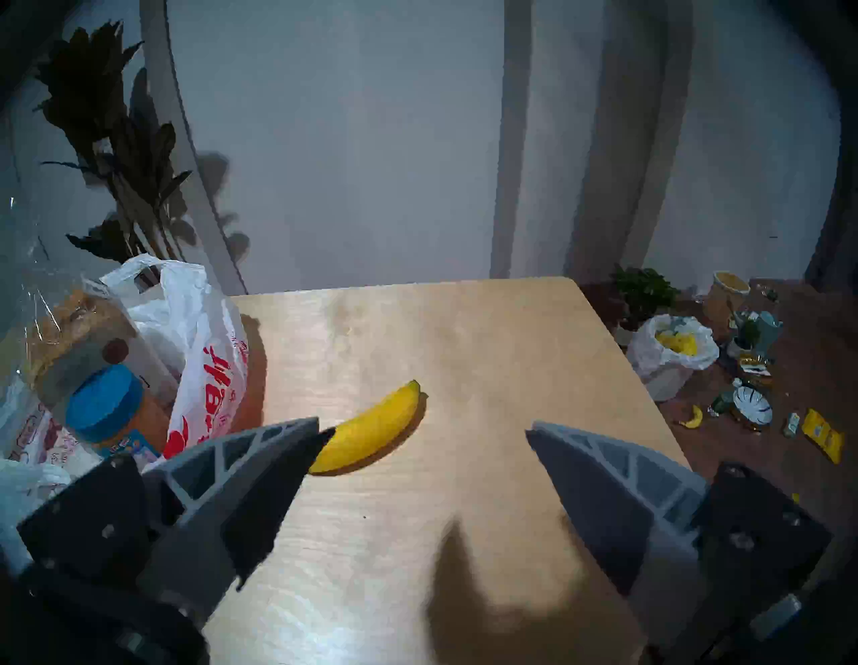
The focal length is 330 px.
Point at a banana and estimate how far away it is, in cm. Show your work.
Position in the image: (372, 432)
Opposite edges: (356, 416), (379, 452)
Apparent size = √((379 - 356)² + (452 - 416)²) = 43 px
True size ≈ 3.6 cm
Depth = focal length · true size / apparent size = 330 · 3.6 / 43 = 27.6 cm
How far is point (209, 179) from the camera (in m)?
1.35
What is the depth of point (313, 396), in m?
0.34
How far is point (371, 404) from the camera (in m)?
0.33
